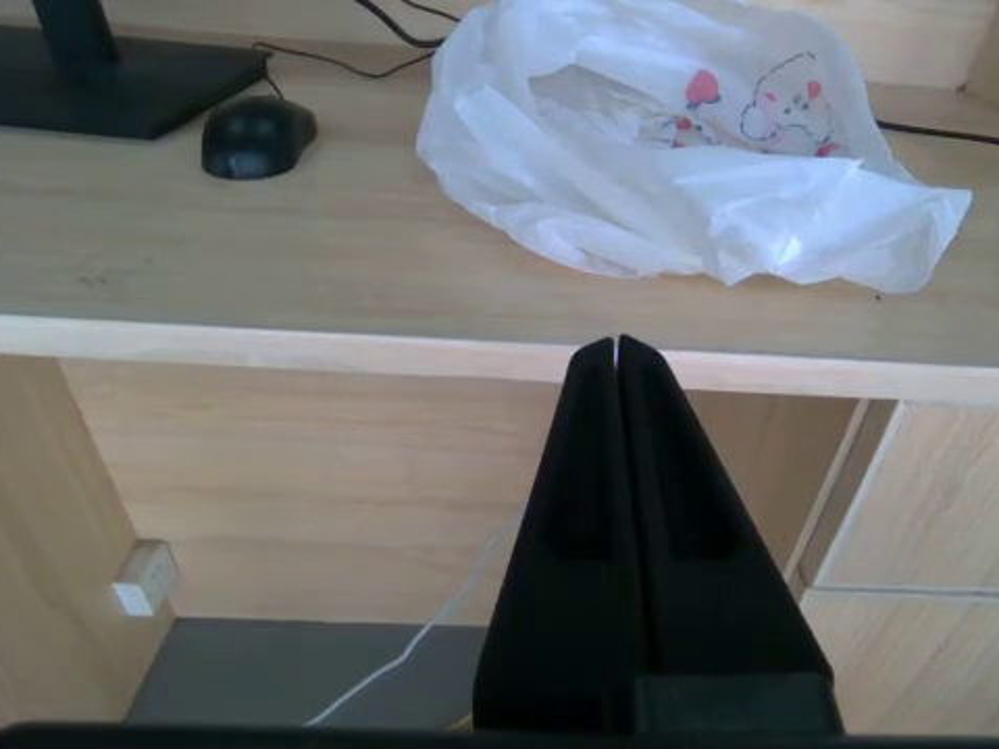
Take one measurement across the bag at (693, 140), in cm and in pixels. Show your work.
Actual size ≈ 24.4 cm
Edges: (421, 129), (887, 148)
Size in the image = √((887 - 421)² + (148 - 129)²) = 466 px
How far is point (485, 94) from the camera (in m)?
0.310
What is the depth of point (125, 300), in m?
0.271
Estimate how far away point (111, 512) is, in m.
0.953
